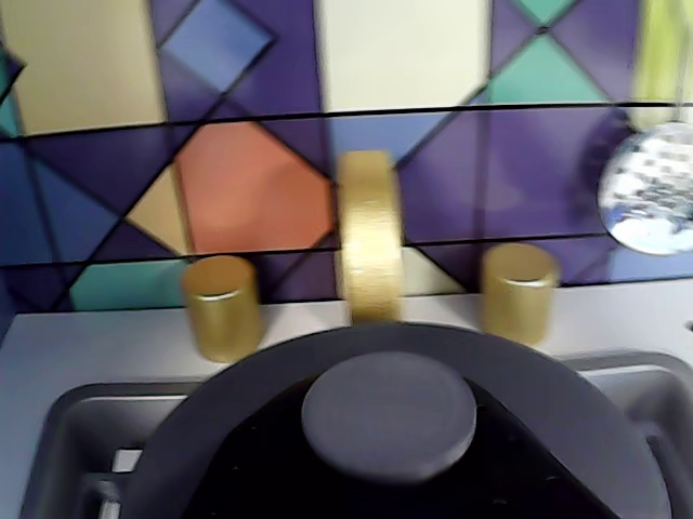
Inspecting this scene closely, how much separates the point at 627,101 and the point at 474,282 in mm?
97

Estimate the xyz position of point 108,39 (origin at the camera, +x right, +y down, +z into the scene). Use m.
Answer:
(-0.093, -0.076, 0.243)

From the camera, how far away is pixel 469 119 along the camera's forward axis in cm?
26.7

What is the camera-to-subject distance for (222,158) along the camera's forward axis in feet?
0.883

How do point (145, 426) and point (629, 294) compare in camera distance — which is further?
point (629, 294)

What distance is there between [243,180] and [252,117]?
2.6 centimetres

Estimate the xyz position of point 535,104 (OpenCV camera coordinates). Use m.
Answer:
(0.062, -0.057, 0.266)

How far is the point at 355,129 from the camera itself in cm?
26.6

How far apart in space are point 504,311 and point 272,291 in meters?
0.098

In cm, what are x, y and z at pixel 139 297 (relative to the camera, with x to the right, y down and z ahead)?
(-9.9, 1.8, 29.8)

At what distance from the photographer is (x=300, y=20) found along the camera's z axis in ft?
0.800

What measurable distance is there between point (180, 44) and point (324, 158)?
67mm

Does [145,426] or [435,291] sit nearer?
[145,426]

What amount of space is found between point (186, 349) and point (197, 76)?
0.104 m

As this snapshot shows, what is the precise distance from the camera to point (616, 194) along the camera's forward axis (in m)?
0.272

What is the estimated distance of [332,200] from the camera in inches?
11.06

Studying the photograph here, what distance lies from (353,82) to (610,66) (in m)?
0.096

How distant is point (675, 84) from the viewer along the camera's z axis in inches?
10.40

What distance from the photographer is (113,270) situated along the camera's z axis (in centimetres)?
29.2

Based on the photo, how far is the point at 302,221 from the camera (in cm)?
28.5
